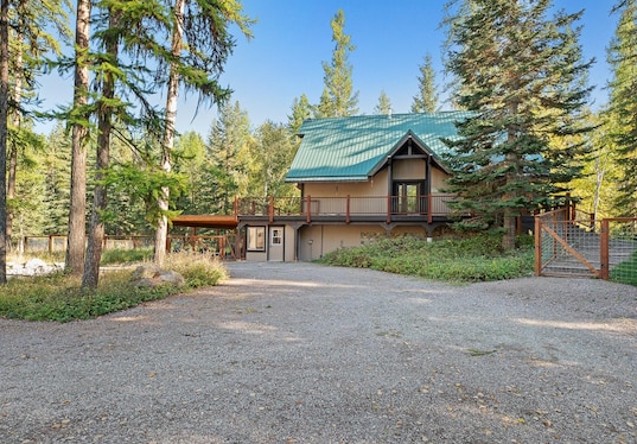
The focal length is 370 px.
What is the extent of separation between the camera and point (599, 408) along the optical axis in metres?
3.06

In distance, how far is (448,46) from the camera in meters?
16.8

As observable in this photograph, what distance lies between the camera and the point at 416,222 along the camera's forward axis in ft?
54.5

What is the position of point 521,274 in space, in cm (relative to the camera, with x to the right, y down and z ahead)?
(533, 138, 954)

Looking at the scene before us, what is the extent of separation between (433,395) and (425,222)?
13735 millimetres

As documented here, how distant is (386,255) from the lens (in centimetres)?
1401

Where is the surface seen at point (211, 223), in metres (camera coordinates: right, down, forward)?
(-5.95, 0.07, 21.43)

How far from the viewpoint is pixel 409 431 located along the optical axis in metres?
2.78

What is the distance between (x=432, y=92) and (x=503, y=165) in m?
25.3

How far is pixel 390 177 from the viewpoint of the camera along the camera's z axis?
17783 millimetres

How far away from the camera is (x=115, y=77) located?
24.0 ft

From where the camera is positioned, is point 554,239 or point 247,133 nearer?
point 554,239

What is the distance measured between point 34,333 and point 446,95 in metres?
30.7

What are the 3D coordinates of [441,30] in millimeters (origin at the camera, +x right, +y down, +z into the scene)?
(6566, -10173, 19095)

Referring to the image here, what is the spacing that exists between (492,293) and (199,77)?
303 inches

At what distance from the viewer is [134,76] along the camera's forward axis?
733cm

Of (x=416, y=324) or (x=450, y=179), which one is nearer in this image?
(x=416, y=324)

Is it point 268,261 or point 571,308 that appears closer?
point 571,308

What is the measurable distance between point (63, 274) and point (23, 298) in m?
2.73

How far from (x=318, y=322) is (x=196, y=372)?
232 cm

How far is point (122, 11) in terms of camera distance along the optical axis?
7.24 m

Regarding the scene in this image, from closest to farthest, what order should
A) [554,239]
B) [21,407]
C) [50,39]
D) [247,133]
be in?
1. [21,407]
2. [554,239]
3. [50,39]
4. [247,133]

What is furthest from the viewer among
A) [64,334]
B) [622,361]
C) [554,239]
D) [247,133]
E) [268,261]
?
[247,133]
